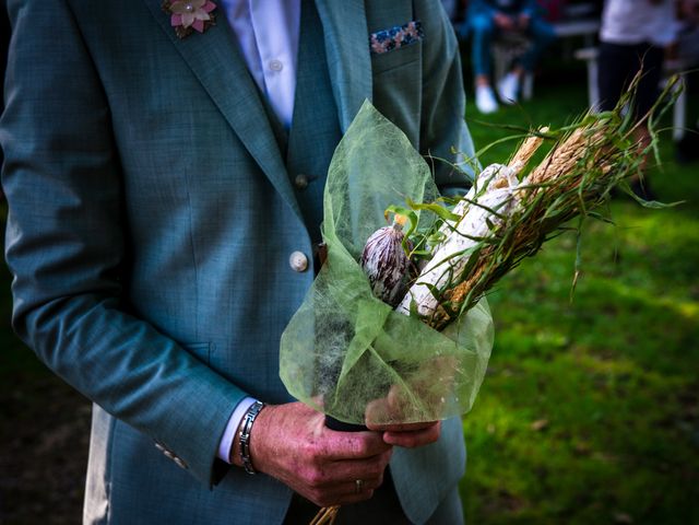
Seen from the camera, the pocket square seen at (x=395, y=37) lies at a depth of 132.6 cm.
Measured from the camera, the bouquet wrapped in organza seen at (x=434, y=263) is 108.1 cm away.
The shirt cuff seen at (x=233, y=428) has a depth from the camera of 121.8 cm.
